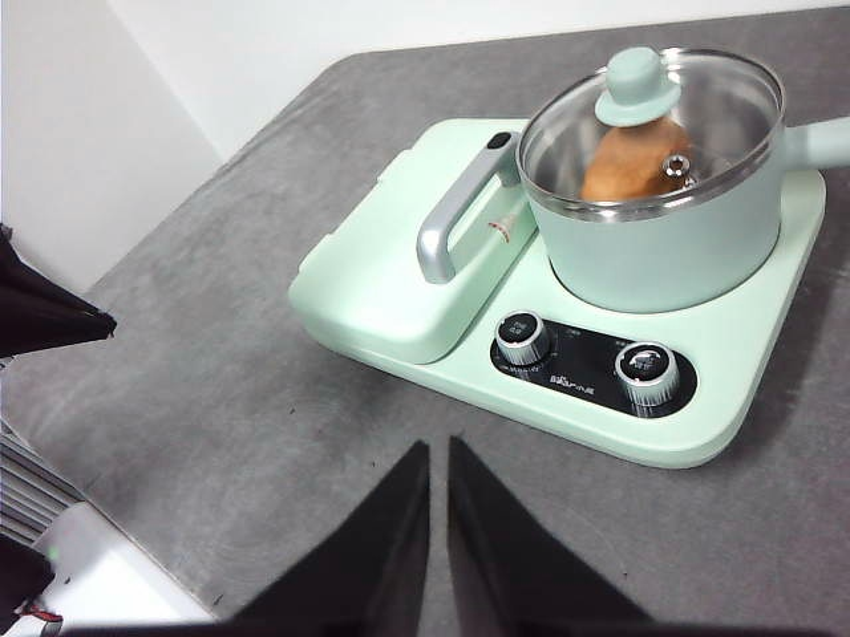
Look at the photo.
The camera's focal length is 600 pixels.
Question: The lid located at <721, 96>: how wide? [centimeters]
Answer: 9.6 cm

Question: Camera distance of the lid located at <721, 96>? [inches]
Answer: 14.4 in

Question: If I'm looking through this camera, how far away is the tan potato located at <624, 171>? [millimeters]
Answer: 362 mm

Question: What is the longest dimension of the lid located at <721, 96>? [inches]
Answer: 5.9 in

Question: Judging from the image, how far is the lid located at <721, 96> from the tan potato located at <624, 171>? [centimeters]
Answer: 7.6 cm

